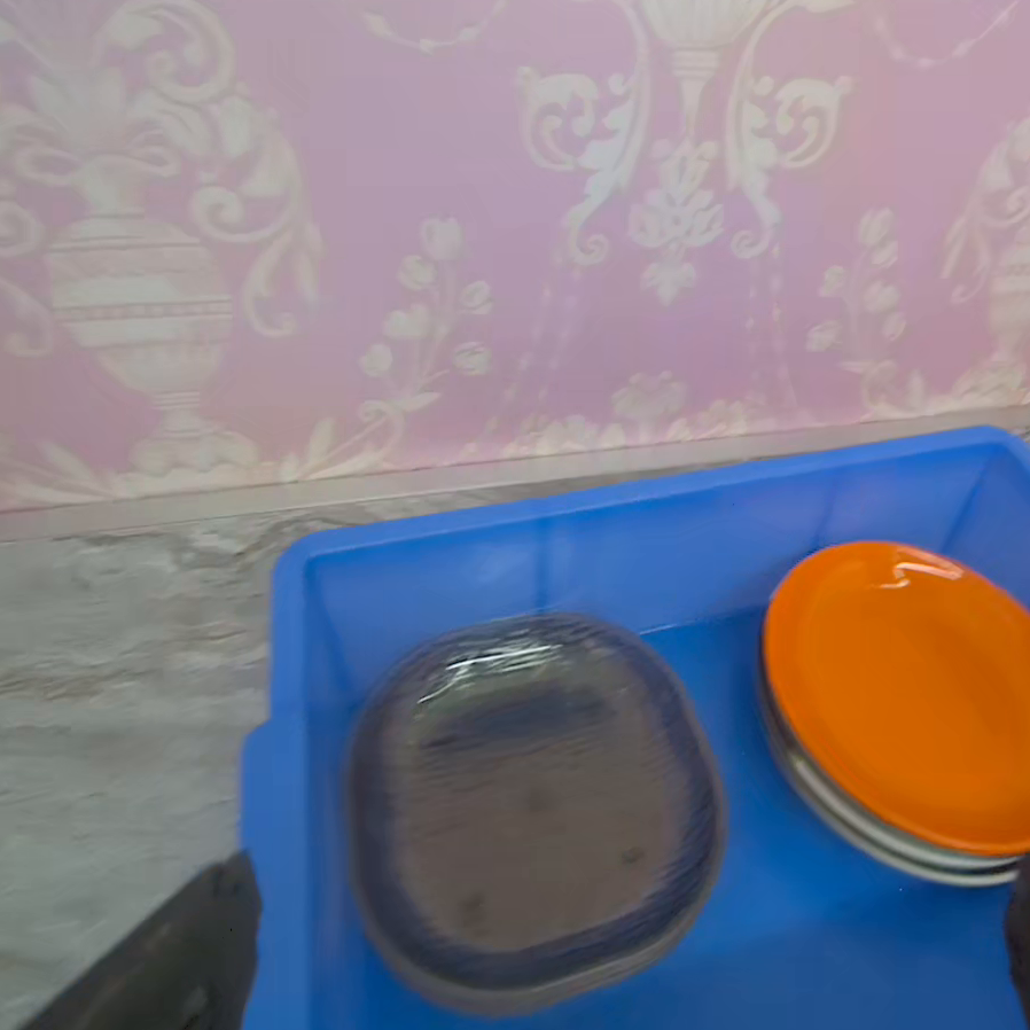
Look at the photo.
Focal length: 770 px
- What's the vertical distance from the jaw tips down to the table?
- 23.6 cm
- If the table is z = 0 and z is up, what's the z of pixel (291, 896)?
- 9.8 cm
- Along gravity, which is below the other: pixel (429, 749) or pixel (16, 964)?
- Pixel (16, 964)
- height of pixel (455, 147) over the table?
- 18.3 cm
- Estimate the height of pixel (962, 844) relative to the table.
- 5.0 cm
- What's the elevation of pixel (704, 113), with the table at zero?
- 20.0 cm
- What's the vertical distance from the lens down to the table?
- 33.6 cm
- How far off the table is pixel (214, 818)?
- 0.0 cm
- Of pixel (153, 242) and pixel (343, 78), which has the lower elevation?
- Pixel (153, 242)
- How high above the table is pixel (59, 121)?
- 19.3 cm
